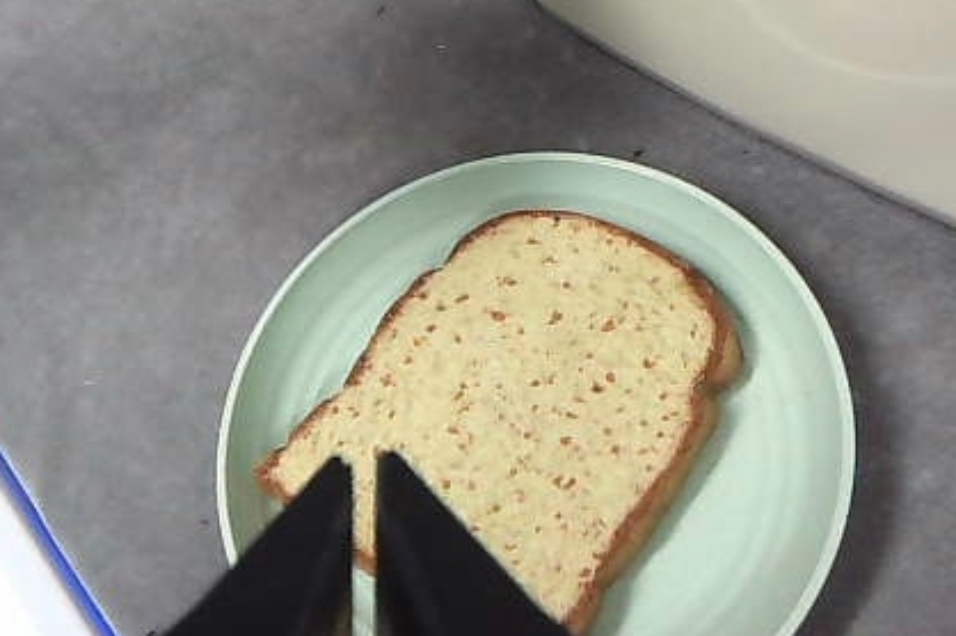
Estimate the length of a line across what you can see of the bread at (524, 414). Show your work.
Real size ≈ 11.0 cm
Opposite edges: (390, 309), (658, 519)
Size in the image = √((658 − 390)² + (519 − 309)²) = 340 px
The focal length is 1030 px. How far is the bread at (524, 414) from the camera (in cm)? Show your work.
Depth = focal length × real size / size in the image = 1030 × 11.0 / 340 = 33.3 cm
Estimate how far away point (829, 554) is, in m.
0.283
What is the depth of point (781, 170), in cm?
36.3
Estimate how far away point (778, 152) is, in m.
0.367
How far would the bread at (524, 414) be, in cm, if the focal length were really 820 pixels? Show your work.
Depth = focal length × real size / size in the image = 820 × 11.0 / 340 = 26.5 cm
